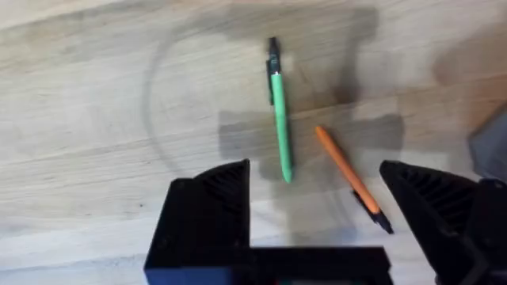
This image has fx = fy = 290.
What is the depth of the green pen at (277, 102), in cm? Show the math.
True size ≈ 14.6 cm
Edges: (270, 38), (286, 181)
Size in the image = √((286 − 270)² + (181 − 38)²) = 144 px
Distance from the camera = focal length × true size ÷ size in the image = 290 × 14.6 ÷ 144 = 29.4 cm
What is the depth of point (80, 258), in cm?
36.1
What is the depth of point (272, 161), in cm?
31.1
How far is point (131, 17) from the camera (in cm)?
28.1
